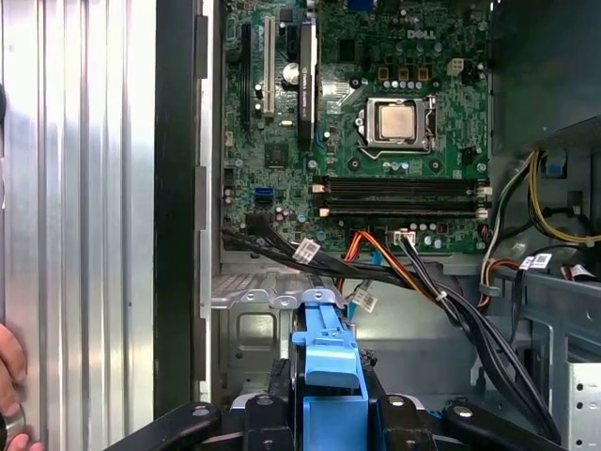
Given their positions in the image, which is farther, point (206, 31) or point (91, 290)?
point (91, 290)

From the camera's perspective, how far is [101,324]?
35.2 centimetres

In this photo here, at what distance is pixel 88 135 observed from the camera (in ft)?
1.150

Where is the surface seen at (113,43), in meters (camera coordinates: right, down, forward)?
(-0.180, -0.178, 0.352)

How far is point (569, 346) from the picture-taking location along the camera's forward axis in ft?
0.796

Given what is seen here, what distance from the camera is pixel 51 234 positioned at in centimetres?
34.9

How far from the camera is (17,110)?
0.348m

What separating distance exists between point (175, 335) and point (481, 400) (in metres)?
0.315

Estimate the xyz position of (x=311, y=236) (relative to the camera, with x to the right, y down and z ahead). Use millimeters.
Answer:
(10, 6, 338)

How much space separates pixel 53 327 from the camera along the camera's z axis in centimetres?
35.0

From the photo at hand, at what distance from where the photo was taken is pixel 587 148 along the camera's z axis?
1.077 ft

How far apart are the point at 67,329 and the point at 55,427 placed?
96 millimetres

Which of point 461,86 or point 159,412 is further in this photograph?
point 461,86

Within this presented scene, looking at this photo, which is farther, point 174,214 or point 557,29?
point 557,29

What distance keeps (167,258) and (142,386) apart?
23.8 centimetres

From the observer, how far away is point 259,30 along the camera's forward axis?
33.5 cm

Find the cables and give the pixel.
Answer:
[423, 278]

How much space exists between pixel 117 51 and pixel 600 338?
44.5 centimetres
